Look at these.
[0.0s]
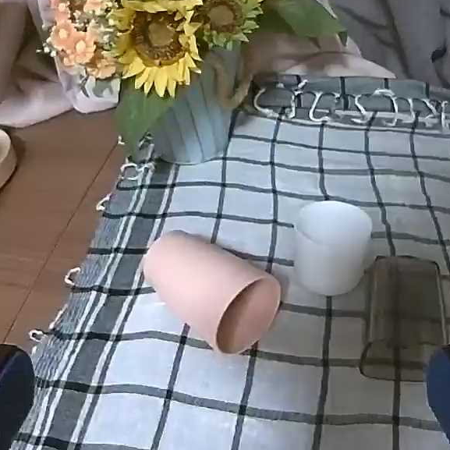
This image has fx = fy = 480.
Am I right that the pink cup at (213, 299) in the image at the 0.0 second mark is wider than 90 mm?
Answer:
No.
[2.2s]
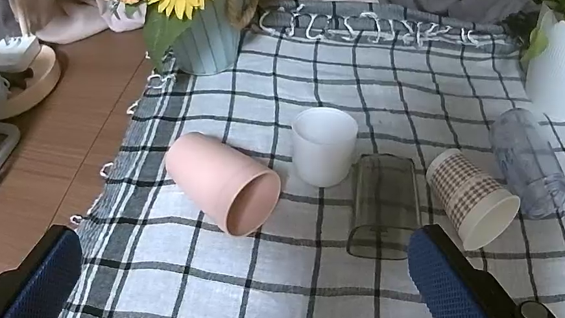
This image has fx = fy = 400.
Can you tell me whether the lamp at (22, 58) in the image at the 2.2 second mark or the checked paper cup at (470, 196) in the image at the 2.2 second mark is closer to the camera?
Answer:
The nearer one is the checked paper cup.
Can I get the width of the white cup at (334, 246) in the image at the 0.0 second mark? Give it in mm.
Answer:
Maybe 64 mm.
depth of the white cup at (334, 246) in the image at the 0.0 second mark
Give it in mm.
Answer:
Maybe 379 mm.
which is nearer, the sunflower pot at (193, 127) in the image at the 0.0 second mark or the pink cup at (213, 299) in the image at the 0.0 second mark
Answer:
Looks like the pink cup.
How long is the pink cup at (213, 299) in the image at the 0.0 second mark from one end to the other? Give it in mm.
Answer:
Somewhere around 123 mm.
